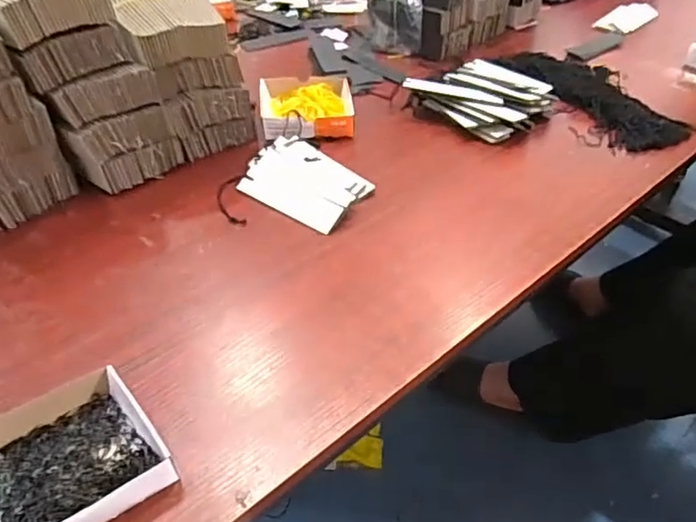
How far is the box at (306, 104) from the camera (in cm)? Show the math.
Opposite edges: (259, 111), (354, 107)
Real size ≈ 11.9 cm
Apparent size = √((354 − 259)² + (111 − 107)²) = 95 px
Focal length ≈ 550 px
Depth = focal length × real size / apparent size = 550 × 11.9 / 95 = 68.9 cm
